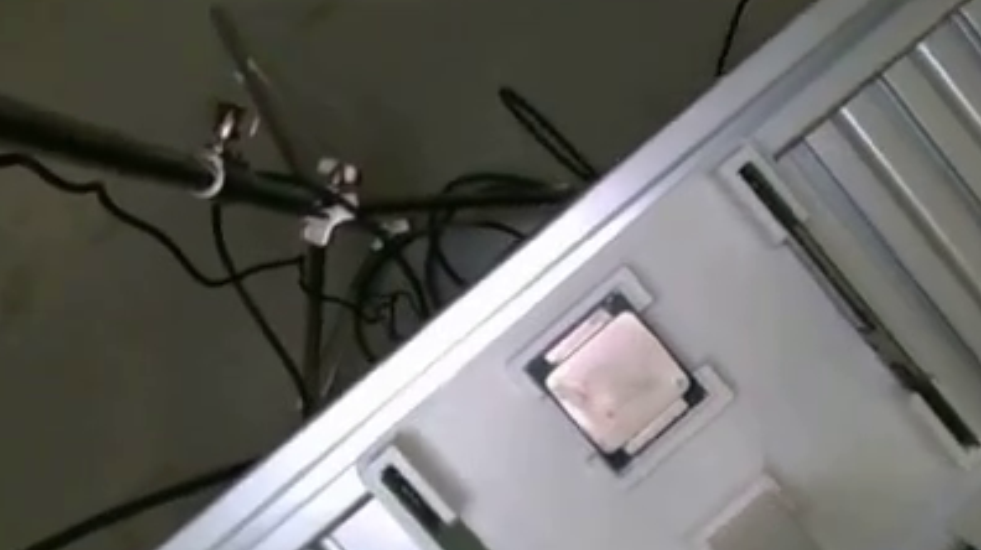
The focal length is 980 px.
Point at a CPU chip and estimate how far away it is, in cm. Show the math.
Location: (620, 382)
Opposite edges: (571, 328), (663, 435)
Apparent size = sqrt((663 - 571)^2 + (435 - 328)^2) = 141 px
Physical size ≈ 5.2 cm
Depth = focal length * physical size / apparent size = 980 * 5.2 / 141 = 36.1 cm
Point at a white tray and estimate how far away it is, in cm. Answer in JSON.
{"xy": [808, 335], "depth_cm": 37.6}
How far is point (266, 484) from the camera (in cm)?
37.3
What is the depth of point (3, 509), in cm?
119.2
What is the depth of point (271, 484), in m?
0.37
